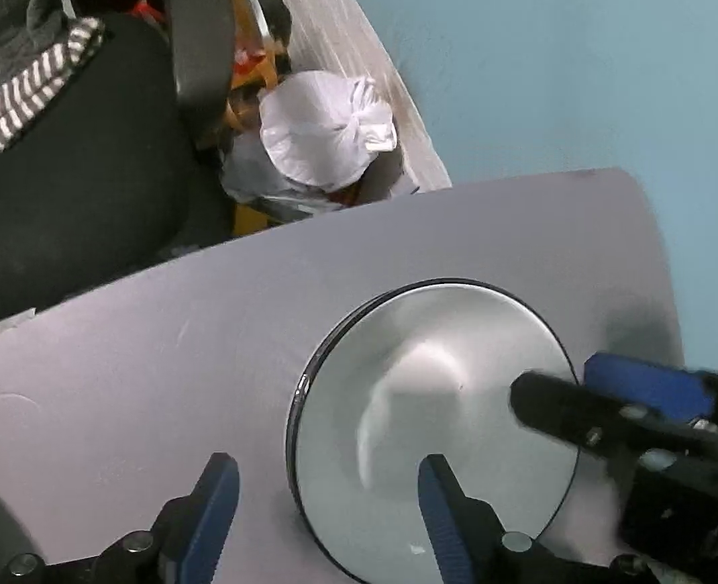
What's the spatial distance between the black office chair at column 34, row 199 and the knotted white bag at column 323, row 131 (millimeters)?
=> 397 millimeters
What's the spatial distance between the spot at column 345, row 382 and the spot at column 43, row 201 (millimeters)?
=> 416 millimeters
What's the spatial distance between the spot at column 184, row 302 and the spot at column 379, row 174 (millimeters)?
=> 569 millimeters
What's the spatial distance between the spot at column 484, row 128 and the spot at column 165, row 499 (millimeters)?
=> 477 millimeters
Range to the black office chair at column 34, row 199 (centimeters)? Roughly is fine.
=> 35 centimeters
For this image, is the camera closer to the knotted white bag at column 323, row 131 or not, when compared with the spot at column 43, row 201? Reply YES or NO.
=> NO
